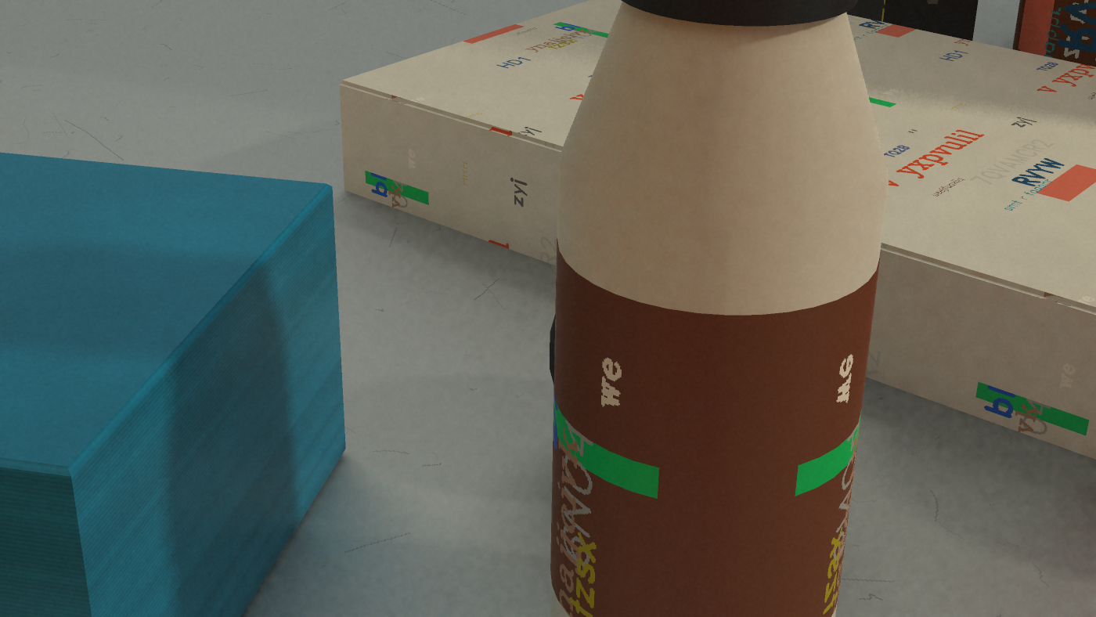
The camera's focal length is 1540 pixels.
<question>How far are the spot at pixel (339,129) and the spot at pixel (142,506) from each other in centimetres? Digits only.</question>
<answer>25.3</answer>
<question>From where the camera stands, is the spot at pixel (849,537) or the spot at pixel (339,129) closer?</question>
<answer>spot at pixel (849,537)</answer>
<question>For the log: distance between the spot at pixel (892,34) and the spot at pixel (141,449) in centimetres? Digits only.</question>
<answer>29.3</answer>
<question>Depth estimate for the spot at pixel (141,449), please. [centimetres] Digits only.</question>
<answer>19.9</answer>
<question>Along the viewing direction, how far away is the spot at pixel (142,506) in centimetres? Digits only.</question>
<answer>20.1</answer>
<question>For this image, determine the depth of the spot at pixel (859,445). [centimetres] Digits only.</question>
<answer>29.1</answer>
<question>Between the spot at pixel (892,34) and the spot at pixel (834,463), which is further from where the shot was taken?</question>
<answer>spot at pixel (892,34)</answer>
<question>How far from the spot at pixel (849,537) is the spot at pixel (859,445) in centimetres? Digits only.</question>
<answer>3.1</answer>
